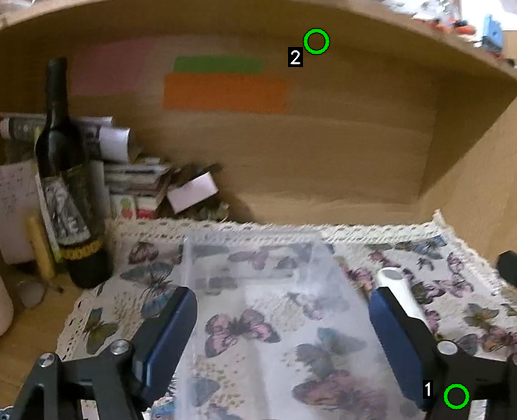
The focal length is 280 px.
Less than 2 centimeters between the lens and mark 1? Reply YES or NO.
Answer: NO
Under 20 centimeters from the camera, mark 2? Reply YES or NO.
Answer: NO
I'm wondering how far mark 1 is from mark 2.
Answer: 46.5 centimeters
